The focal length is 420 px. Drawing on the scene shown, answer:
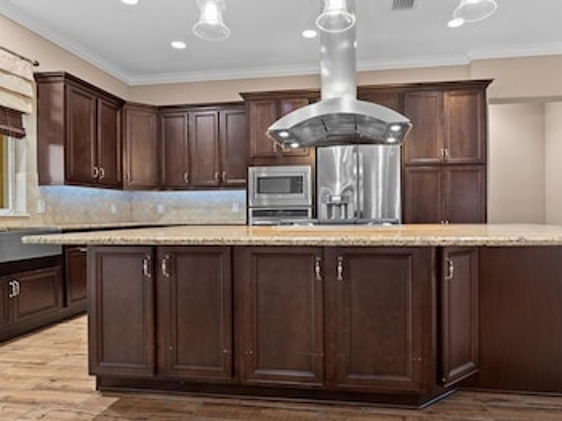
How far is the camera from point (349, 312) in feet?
6.66

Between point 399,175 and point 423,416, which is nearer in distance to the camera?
point 423,416

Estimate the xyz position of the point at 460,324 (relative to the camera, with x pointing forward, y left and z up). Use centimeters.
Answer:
(208, -92, -58)

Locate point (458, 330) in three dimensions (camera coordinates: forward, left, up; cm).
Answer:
(207, -91, -61)

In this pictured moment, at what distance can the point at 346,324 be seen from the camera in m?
2.03

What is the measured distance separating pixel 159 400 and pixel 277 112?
3.52m

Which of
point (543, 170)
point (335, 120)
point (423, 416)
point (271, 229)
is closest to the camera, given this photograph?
point (423, 416)

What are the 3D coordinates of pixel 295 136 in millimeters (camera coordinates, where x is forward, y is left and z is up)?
(3388, -129, 588)

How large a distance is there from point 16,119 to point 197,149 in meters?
1.95

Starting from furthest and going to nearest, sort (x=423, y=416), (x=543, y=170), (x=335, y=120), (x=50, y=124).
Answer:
(x=543, y=170) > (x=50, y=124) > (x=335, y=120) > (x=423, y=416)

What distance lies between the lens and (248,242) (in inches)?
75.3

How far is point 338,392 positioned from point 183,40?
4091 mm

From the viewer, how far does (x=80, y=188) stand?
16.3 feet

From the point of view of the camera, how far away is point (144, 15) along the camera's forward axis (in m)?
4.15

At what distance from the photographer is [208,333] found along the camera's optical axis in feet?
7.22

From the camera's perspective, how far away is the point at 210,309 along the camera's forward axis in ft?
7.19

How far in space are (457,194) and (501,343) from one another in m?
2.59

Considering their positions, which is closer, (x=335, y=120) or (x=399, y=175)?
(x=335, y=120)

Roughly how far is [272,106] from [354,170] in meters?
1.27

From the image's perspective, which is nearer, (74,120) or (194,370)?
(194,370)

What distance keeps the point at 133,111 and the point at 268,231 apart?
3.71 metres

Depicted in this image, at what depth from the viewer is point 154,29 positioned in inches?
177

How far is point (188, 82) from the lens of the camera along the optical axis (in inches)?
230
